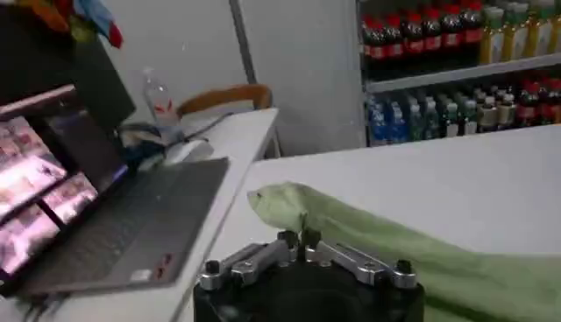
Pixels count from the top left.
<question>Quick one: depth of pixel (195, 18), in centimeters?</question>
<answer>175.5</answer>
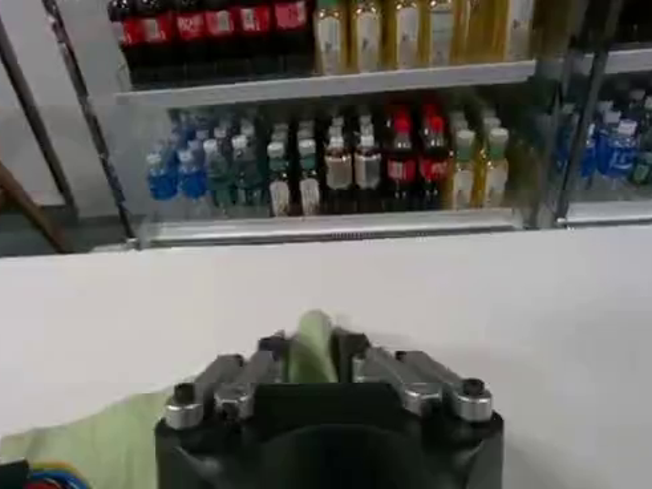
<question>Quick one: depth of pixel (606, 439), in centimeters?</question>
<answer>17.4</answer>
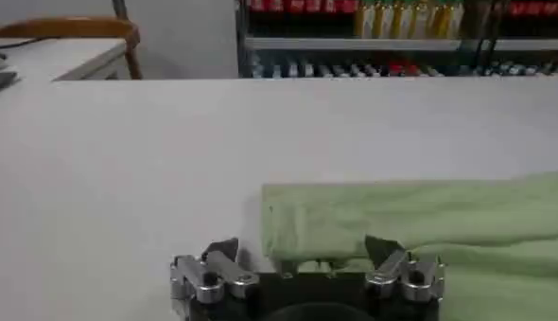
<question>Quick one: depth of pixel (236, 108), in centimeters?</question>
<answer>46.5</answer>
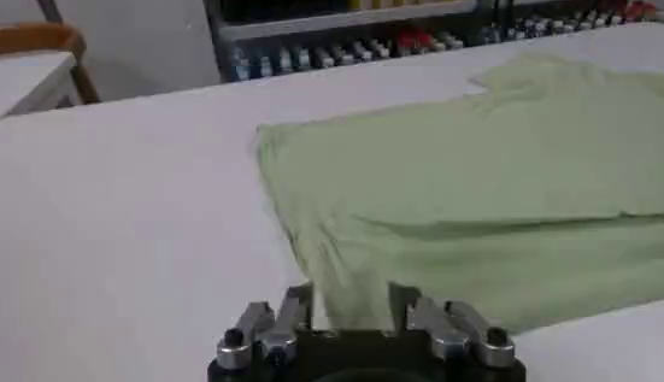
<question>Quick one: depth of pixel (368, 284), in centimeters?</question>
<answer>28.1</answer>
